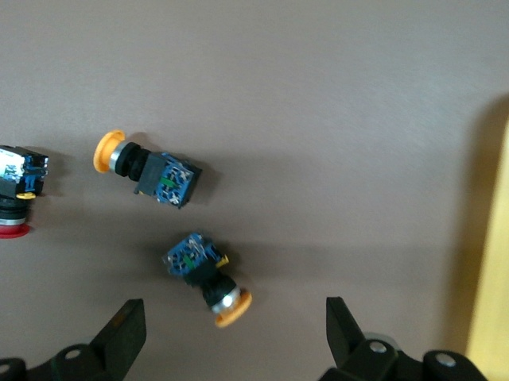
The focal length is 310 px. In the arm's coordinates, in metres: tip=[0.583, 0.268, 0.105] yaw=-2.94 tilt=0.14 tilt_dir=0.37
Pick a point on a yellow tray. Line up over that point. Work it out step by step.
Yellow tray: pixel (489, 262)
Going straight down, the gripper lands at: (259, 242)
Offset right in the image ≈ 0.172 m
Offset up in the image ≈ -0.002 m
Image right, in the arm's axes = (cos(yaw), sin(yaw)) = (cos(-2.94), sin(-2.94)) = (-0.980, -0.200)
Image up, in the arm's axes = (-sin(yaw), cos(yaw)) = (0.200, -0.980)
Move = offset right · image right + offset up · image up = 0.172 · (-0.980, -0.200) + (-0.002) · (0.200, -0.980) = (-0.169, -0.032) m
Target = tip + move = (0.583, 0.268) + (-0.169, -0.032) = (0.414, 0.236) m
Length of the move = √((-0.169)² + (-0.032)²) = 0.172 m
Lined up before the move (within 0.02 m)? 0.172 ≥ 0.02, so no
